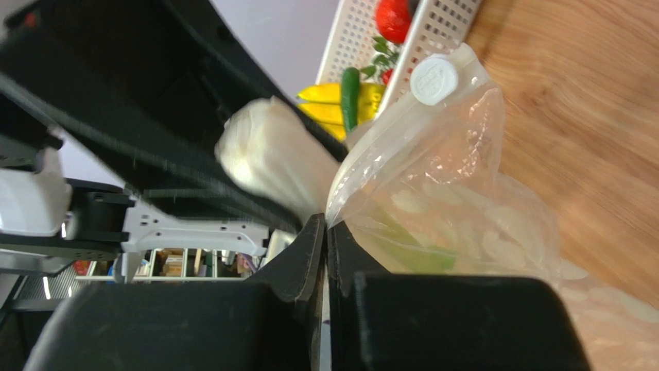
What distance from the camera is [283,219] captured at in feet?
0.47

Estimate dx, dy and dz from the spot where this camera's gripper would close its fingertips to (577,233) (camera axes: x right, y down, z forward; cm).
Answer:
(19.7, 2.1, 10.6)

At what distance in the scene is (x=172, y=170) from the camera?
13.2 centimetres

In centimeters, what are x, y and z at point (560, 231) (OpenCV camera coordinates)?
(19.1, 3.8, 26.6)

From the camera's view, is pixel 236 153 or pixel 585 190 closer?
pixel 236 153

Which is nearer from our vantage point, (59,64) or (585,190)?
(59,64)

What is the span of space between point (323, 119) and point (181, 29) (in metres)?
0.40

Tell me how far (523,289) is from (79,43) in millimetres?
155

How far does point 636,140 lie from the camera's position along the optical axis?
23.0 centimetres

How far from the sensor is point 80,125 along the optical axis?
0.12m

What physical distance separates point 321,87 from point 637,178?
404 millimetres

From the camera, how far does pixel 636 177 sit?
227 mm

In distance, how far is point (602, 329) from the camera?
9.16 inches

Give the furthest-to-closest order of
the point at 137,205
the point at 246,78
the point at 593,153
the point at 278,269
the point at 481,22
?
the point at 137,205 → the point at 481,22 → the point at 593,153 → the point at 246,78 → the point at 278,269

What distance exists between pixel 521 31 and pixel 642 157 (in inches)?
6.55

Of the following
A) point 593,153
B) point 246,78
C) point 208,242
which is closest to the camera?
point 246,78

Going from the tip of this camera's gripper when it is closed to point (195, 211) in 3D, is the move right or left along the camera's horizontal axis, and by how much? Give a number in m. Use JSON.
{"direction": "left", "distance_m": 0.067}

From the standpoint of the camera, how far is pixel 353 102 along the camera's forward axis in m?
0.49

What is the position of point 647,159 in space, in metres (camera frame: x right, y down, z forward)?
(0.218, -0.017, 0.223)

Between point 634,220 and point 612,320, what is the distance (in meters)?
0.07

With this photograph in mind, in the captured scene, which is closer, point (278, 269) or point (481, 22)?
point (278, 269)

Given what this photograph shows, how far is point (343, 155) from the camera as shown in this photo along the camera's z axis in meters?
0.16

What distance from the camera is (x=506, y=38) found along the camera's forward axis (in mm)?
337

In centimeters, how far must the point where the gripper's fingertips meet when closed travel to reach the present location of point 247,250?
39.1

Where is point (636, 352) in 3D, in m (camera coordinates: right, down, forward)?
(0.203, 0.110, 0.216)

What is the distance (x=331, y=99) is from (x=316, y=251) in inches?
17.70

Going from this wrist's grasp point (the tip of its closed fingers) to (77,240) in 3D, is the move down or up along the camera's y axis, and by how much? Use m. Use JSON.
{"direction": "down", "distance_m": 0.050}
